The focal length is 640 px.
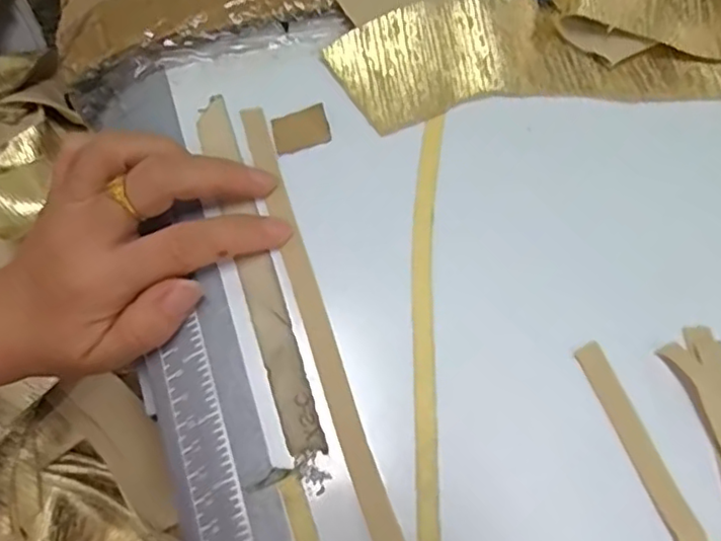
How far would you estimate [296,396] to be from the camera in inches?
9.78

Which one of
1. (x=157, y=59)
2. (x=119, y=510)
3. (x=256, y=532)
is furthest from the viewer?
(x=119, y=510)

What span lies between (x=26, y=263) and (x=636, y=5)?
295 millimetres

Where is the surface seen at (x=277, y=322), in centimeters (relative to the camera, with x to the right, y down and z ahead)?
(-3.4, 2.1, 26.2)

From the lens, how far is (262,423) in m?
0.242

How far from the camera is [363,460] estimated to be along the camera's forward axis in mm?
242

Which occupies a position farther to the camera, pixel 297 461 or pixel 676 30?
pixel 676 30

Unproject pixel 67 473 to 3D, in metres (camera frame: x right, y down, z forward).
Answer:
(-0.208, 0.144, 0.447)

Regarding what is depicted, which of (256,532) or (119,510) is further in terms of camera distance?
(119,510)

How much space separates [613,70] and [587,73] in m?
0.011

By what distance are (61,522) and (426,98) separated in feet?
1.217

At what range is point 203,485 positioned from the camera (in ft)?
0.805

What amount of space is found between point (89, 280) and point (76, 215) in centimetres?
2.8

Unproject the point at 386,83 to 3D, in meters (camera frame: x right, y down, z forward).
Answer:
(0.012, -0.086, 0.299)

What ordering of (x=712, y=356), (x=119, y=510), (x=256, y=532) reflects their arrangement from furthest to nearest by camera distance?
(x=119, y=510), (x=712, y=356), (x=256, y=532)

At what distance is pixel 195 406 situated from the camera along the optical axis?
0.252m

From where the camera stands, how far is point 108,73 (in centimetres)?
30.5

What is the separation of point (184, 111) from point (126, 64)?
37 millimetres

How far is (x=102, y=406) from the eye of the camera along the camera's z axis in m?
0.454

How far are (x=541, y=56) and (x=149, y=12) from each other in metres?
0.186

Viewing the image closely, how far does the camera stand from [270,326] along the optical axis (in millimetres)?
260

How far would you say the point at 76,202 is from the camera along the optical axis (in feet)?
0.850

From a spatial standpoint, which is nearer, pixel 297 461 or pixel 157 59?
pixel 297 461
